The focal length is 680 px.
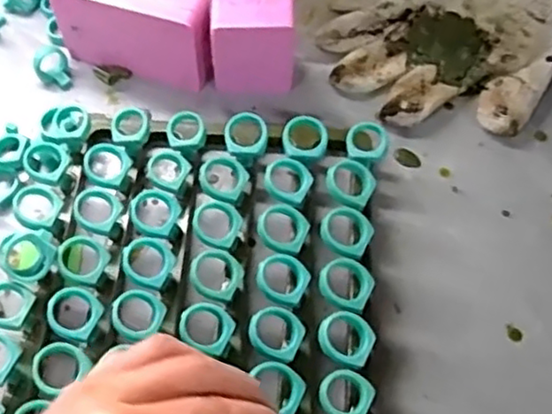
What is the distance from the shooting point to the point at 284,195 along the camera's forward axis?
1.365ft

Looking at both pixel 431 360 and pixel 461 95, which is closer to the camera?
pixel 431 360

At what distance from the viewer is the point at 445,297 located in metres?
0.421

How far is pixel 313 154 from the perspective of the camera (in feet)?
1.423

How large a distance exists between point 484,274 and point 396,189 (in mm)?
77

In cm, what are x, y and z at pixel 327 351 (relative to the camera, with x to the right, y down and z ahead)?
(2.6, 7.6, 35.9)

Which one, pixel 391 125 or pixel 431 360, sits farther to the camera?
pixel 391 125

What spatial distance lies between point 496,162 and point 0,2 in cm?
39.6

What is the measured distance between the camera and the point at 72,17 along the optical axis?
464 millimetres

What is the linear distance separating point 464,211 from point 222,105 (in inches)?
7.09

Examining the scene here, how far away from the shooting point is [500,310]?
0.418 m

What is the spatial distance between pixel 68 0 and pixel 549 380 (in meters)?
0.385

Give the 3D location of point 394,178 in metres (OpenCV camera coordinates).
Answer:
(0.077, -0.019, 0.465)

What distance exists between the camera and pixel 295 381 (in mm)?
344

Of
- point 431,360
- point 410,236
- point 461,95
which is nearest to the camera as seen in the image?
point 431,360

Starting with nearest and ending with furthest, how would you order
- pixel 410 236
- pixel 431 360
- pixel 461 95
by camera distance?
pixel 431 360 < pixel 410 236 < pixel 461 95

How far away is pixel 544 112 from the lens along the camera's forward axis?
0.493m

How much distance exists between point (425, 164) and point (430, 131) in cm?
2.9

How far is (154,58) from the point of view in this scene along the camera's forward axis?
47.5cm

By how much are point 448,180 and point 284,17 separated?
152 millimetres

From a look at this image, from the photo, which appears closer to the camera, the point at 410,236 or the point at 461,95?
the point at 410,236

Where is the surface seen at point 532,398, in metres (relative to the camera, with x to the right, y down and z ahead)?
(0.139, 0.106, 0.389)

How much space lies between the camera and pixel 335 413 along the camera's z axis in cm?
34.0
